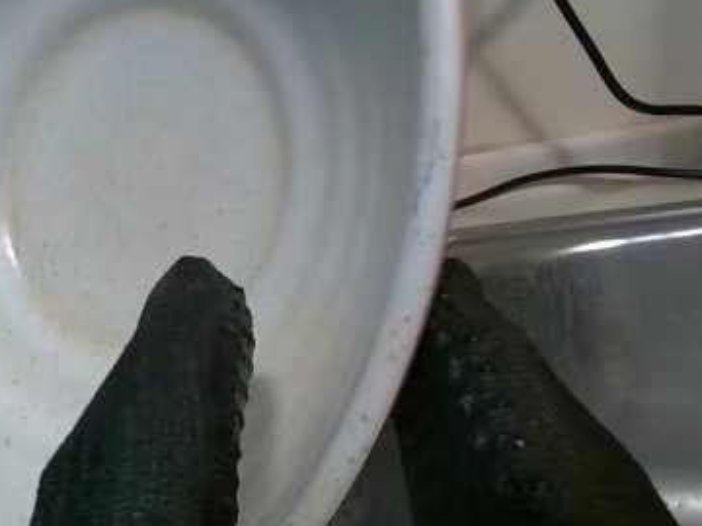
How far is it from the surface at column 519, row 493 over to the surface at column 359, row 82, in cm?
Somewhere around 6.6 cm.
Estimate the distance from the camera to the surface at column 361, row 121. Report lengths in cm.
It's about 11.3 cm away.
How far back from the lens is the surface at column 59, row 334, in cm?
The surface at column 59, row 334 sits about 15.9 cm away.
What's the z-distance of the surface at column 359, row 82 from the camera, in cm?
Somewhere near 11.2 cm.
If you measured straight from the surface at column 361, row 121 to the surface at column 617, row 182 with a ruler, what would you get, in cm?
I'd say 43.6 cm.
